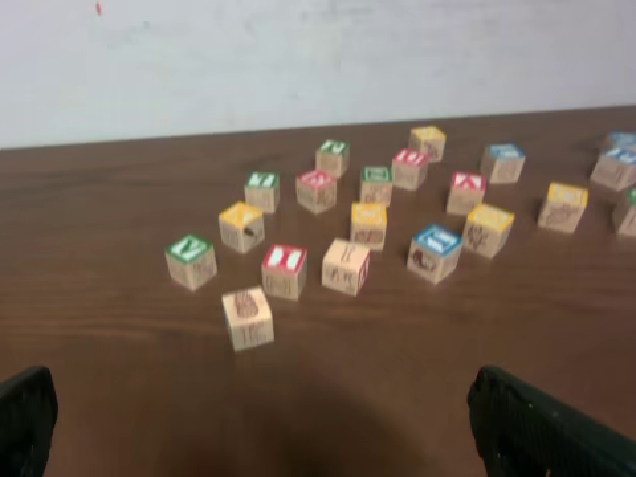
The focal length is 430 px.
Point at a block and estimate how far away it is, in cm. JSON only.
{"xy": [342, 276], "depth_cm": 33.5}
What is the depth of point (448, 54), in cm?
54.1
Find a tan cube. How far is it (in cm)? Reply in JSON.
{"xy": [284, 265], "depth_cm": 33.4}
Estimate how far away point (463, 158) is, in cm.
50.1
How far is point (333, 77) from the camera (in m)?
0.557
